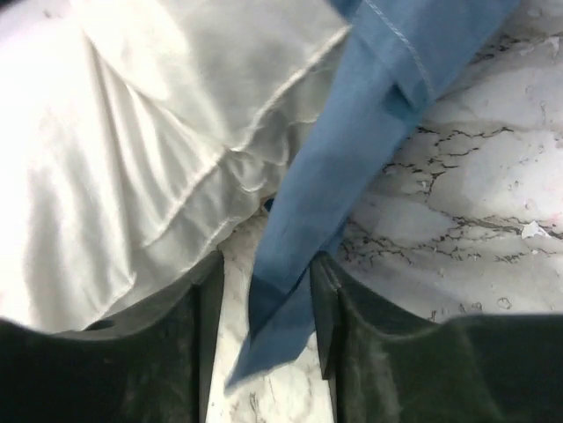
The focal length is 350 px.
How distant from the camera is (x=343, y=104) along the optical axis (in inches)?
5.33

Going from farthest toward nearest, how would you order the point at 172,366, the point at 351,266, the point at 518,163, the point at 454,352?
the point at 351,266 > the point at 518,163 > the point at 172,366 > the point at 454,352

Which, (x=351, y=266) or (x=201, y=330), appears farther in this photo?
(x=351, y=266)

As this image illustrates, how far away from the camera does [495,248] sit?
171 millimetres

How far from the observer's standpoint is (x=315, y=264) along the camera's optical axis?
0.120 m

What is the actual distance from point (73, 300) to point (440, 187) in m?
0.193

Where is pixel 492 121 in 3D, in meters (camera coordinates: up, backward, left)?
(0.047, -0.177, -0.108)

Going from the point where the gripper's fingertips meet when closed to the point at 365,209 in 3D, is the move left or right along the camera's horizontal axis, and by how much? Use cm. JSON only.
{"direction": "right", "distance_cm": 5.9}

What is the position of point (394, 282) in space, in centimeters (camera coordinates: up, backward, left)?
(-4.0, -20.1, -6.5)

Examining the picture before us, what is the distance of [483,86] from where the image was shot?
0.181 metres

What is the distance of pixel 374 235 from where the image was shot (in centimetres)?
21.2

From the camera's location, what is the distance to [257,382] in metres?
0.257

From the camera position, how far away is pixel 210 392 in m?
0.100

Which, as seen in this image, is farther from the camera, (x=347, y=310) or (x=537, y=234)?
(x=537, y=234)

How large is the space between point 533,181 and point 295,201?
4.67 inches

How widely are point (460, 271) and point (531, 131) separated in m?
0.077

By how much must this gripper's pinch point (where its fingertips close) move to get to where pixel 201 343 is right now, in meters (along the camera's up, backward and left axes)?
(-0.017, 0.056, 0.015)

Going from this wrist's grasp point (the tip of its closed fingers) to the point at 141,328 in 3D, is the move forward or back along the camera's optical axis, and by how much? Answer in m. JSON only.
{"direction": "back", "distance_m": 0.082}

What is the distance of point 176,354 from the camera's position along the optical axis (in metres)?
0.067

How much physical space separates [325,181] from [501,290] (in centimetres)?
10.7

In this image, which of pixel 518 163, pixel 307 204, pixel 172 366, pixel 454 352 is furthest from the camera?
pixel 518 163

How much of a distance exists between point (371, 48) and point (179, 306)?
0.378 ft

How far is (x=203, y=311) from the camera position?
9.3 centimetres

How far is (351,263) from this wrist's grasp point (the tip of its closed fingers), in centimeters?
8.8

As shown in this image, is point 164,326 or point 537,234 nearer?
point 164,326

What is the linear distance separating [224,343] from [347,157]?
206 millimetres

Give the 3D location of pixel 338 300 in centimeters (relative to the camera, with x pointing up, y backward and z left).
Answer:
(-2.4, -9.3, -1.5)
